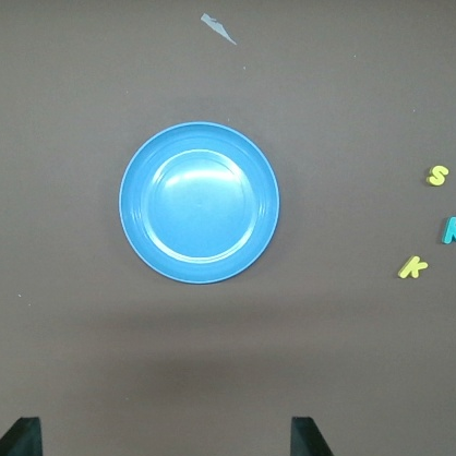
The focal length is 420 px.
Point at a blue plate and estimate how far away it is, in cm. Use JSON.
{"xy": [199, 188], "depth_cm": 53.5}
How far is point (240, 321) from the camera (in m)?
0.559
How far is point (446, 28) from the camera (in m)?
0.509
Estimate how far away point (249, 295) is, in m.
0.554
